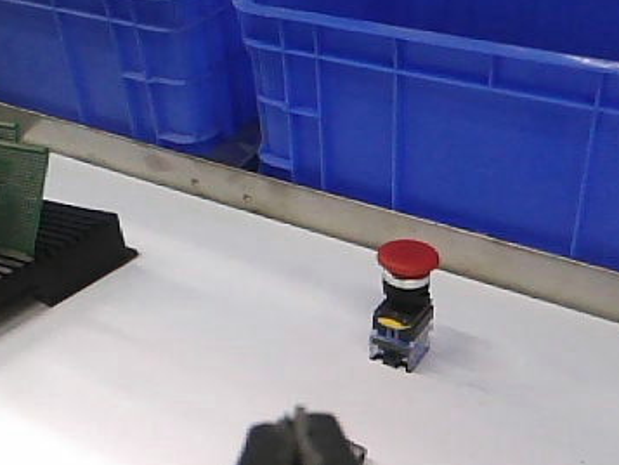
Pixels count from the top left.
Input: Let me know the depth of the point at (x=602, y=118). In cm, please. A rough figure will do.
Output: Approx. 54 centimeters.
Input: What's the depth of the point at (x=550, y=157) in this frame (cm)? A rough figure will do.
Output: Approx. 58 centimeters.
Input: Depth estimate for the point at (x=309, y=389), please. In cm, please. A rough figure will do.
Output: Approx. 52 centimeters.
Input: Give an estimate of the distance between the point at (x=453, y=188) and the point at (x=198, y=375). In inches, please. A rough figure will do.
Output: Approx. 9 inches.
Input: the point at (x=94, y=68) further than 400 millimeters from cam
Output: Yes.
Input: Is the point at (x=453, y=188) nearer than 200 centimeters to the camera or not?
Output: Yes.
